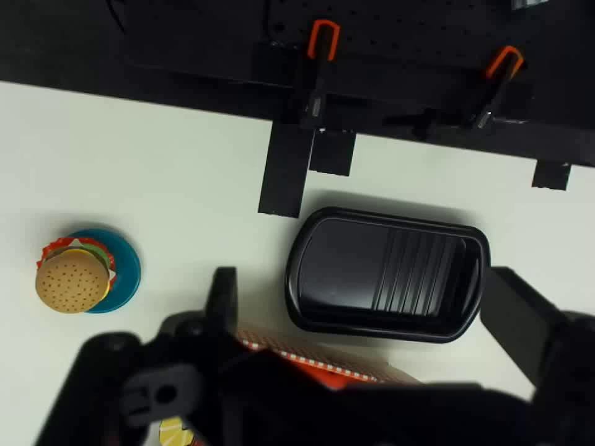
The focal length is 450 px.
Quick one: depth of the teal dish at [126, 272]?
approx. 19.9 inches
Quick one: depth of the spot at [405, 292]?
approx. 23.3 inches
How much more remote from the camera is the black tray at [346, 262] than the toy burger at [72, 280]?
approx. 5.0 inches
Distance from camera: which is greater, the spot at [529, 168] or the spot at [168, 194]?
the spot at [529, 168]
